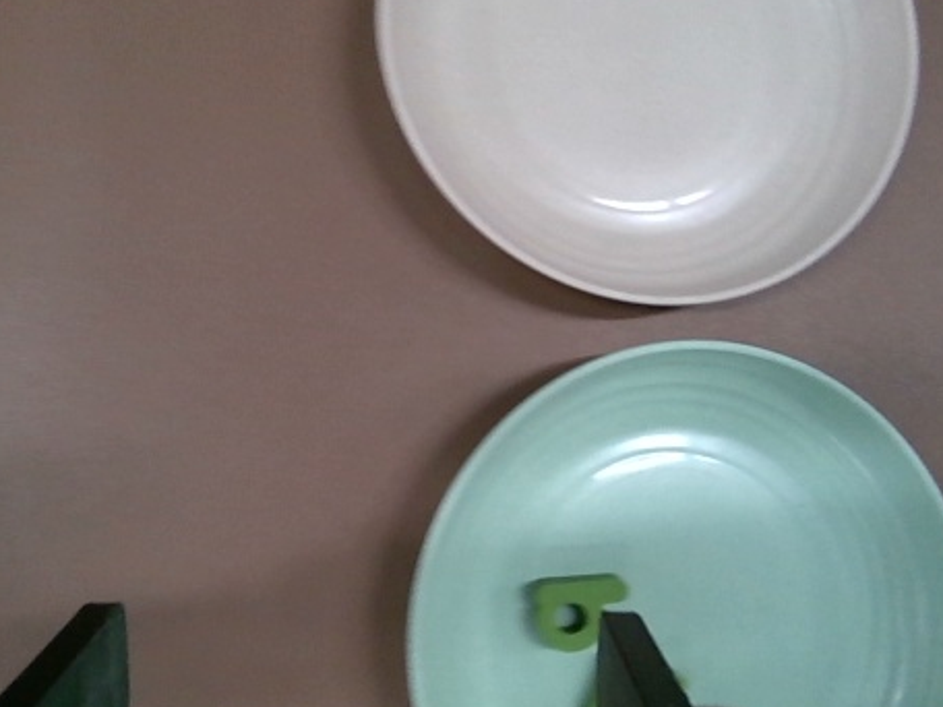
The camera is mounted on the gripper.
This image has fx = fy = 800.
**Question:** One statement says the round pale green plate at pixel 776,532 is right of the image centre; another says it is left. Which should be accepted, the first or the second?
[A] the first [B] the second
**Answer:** A

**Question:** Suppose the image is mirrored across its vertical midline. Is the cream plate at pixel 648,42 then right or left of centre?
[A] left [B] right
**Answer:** A

